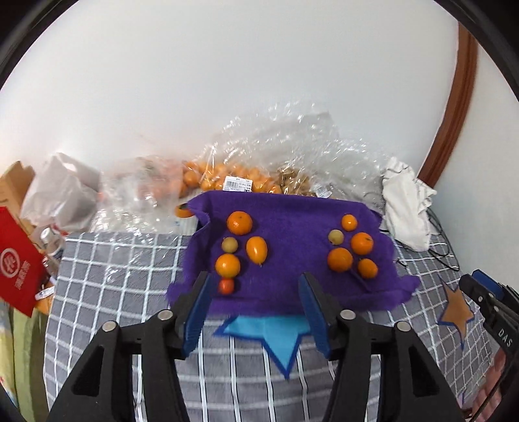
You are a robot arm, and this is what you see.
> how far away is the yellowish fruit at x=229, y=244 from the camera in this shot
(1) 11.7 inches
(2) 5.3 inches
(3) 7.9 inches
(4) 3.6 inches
1
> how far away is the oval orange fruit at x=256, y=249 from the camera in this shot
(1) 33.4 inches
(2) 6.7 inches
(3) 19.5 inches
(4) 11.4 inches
4
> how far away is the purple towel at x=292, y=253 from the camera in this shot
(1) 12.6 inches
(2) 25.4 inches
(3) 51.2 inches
1
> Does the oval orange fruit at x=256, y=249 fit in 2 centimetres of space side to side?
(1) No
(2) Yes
1
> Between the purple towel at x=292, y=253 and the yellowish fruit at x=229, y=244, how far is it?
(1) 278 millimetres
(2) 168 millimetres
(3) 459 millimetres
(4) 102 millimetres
4
